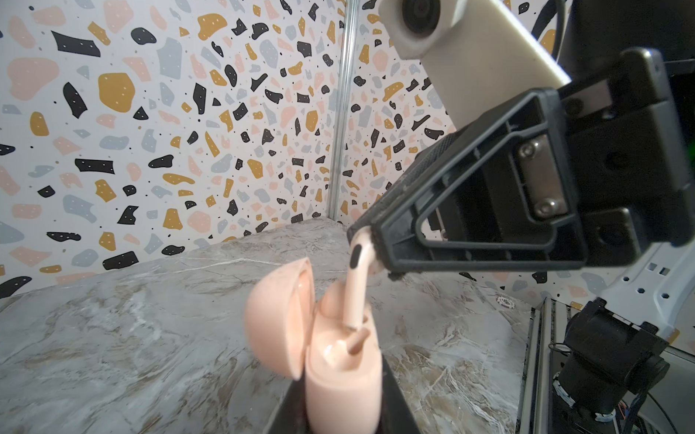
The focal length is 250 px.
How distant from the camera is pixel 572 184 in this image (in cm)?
9.5

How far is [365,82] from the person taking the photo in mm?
871

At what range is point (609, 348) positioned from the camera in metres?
0.317

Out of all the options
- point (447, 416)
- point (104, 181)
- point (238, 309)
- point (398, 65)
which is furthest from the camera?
point (398, 65)

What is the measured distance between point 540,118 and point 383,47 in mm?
860

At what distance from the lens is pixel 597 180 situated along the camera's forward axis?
93 millimetres

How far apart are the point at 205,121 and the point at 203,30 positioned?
0.565ft

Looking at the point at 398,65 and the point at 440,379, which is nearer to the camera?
the point at 440,379

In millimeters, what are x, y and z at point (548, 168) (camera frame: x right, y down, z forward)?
(74, -16, 94)

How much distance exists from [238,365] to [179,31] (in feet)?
1.992

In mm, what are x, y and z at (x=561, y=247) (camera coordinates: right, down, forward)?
(81, 11, 95)

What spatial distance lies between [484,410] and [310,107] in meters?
0.824

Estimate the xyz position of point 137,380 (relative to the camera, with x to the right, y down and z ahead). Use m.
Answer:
(-0.275, 0.200, 0.307)

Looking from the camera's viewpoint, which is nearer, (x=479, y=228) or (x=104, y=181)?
(x=479, y=228)

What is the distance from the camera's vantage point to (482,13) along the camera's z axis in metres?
0.110

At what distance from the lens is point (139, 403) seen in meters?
0.282

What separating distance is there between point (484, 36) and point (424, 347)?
0.437 meters

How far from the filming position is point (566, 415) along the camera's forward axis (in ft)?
1.126

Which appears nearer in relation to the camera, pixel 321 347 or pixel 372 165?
pixel 321 347

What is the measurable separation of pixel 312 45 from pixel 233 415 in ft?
2.788

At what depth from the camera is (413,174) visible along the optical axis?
11.2 cm

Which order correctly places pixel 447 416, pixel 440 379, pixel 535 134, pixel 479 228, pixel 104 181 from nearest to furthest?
pixel 535 134 < pixel 479 228 < pixel 447 416 < pixel 440 379 < pixel 104 181

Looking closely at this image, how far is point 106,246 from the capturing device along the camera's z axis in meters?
0.506
